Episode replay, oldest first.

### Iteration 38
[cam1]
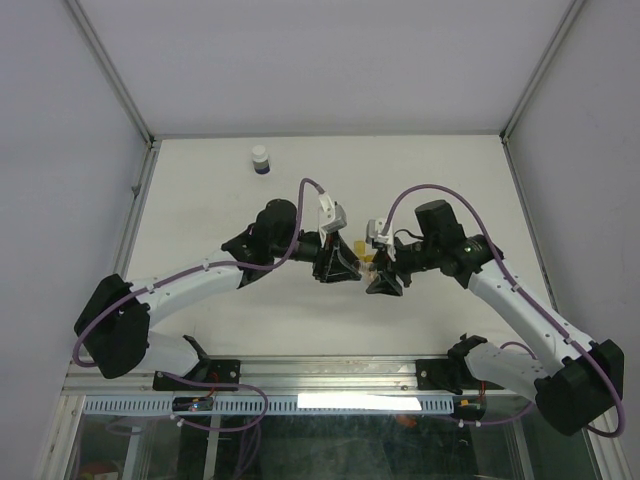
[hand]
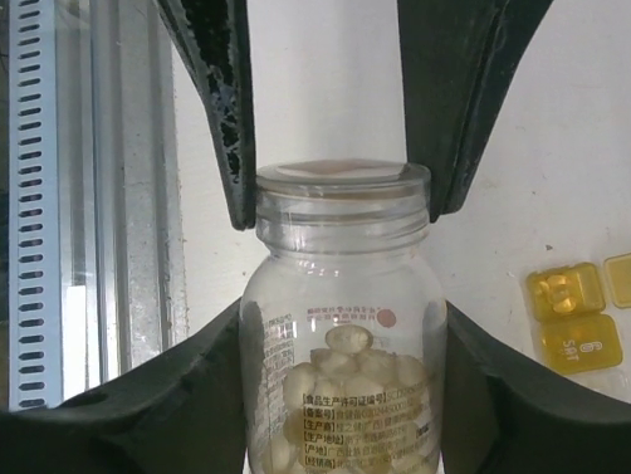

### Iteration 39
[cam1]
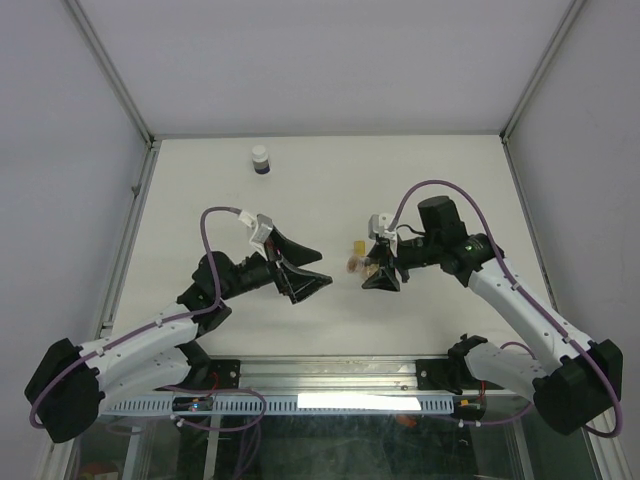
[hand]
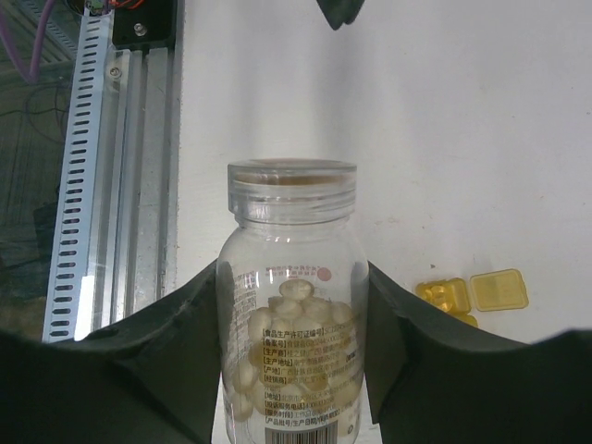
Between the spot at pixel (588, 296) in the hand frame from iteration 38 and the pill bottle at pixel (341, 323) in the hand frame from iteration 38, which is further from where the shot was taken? the spot at pixel (588, 296) in the hand frame from iteration 38
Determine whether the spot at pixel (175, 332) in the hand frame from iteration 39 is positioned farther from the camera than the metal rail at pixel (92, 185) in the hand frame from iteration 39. no
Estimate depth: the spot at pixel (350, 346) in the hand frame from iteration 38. 9.7 centimetres
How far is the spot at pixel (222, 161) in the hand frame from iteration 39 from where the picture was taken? 35.4 centimetres
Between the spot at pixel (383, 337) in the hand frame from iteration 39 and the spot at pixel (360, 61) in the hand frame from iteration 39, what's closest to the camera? the spot at pixel (383, 337) in the hand frame from iteration 39
